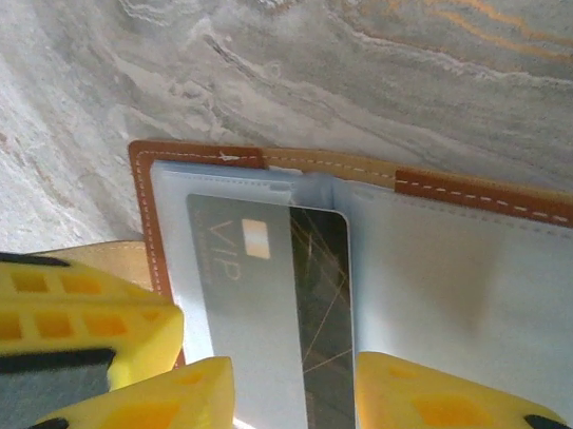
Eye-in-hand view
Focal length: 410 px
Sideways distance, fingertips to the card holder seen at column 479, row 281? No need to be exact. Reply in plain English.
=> 4 centimeters to the right, more or less.
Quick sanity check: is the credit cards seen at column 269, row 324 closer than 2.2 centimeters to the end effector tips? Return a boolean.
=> False
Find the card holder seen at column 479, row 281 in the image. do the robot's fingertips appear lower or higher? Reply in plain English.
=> In the image, the robot's fingertips appear lower than the card holder seen at column 479, row 281.
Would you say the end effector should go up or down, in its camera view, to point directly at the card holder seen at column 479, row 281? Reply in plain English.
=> Up in the wrist-cam view.
